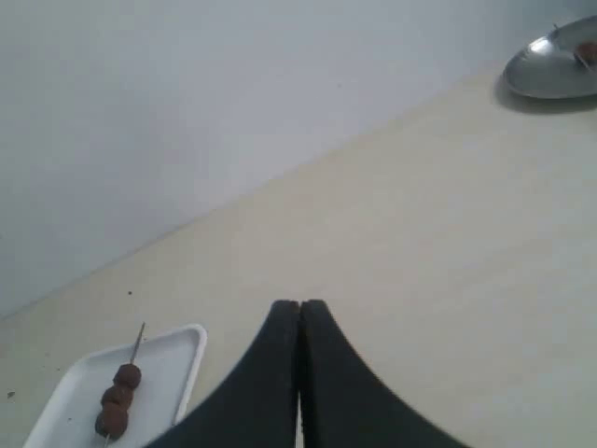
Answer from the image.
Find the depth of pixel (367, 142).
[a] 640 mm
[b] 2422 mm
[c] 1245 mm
[a] 640 mm
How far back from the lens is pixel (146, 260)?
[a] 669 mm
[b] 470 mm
[a] 669 mm
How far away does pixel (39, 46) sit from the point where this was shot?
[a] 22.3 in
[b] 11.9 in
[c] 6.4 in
[a] 22.3 in
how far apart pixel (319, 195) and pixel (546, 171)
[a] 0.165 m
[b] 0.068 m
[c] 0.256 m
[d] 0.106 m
[c] 0.256 m
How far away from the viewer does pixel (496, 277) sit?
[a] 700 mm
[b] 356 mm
[b] 356 mm
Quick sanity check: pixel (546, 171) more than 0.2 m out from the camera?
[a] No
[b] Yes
[b] Yes
